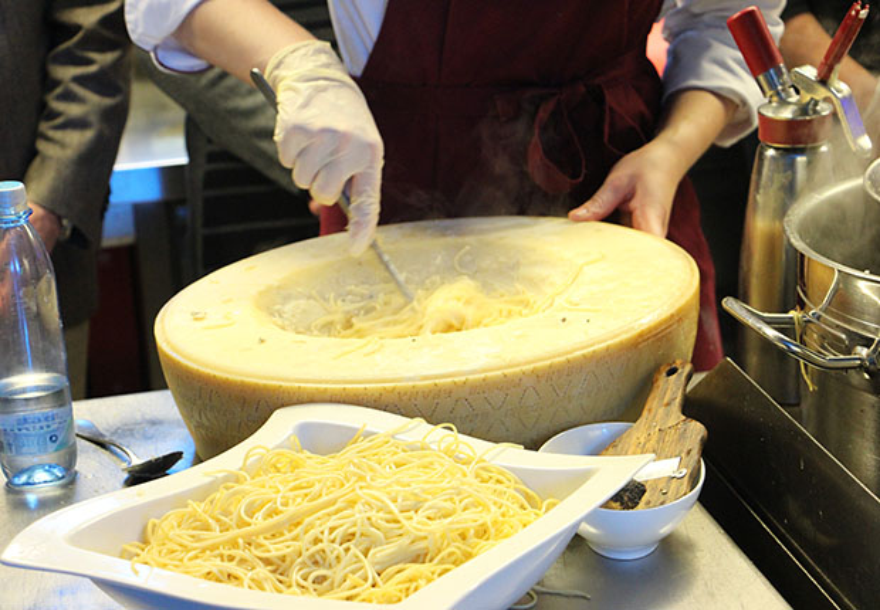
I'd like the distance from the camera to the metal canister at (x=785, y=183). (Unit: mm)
1357 mm
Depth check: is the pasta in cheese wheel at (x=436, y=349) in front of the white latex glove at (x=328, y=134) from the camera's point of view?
Yes
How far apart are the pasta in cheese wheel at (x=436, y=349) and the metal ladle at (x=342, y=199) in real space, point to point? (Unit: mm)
294 mm
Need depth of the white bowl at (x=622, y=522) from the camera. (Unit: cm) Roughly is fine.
108 cm
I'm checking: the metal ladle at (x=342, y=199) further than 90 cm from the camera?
Yes
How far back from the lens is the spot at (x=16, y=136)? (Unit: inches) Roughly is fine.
73 in
